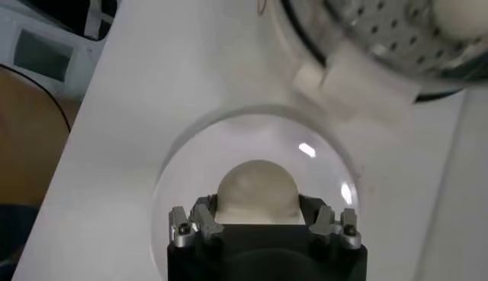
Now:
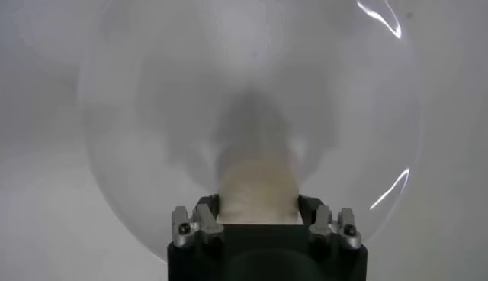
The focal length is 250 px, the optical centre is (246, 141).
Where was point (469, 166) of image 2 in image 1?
out of view
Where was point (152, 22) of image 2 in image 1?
[215, 145]
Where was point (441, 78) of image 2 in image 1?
[383, 232]
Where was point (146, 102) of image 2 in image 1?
[194, 189]
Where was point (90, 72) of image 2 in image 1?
[170, 163]
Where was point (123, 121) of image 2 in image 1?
[176, 195]
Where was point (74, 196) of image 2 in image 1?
[131, 229]
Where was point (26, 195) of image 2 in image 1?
[105, 218]
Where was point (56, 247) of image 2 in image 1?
[108, 255]
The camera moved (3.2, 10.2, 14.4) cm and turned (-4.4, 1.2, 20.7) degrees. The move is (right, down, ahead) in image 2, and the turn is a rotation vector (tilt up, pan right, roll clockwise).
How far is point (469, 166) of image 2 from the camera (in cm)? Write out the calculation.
Same point in image 1: out of view, so can't triangulate
Depth by eye ≈ 28.4 cm
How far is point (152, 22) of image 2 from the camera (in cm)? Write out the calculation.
Same point in image 1: (215, 145)
Lens distortion: small
Corrected for the turn = (215, 145) rotated by (4.4, -1.2, -20.7) degrees = (210, 138)
Disparity in y = 138 − 22 = 116 px
Pixels from centre = 138 − 141 = -3 px
Depth = (focal length × move down − pixels from centre × move ahead) ÷ disparity = (250 × 10.2 − (-3) × 14.4) ÷ 116 = (2550 − (-43.2)) ÷ 116 = 2593.2 ÷ 116 = 22.4 cm
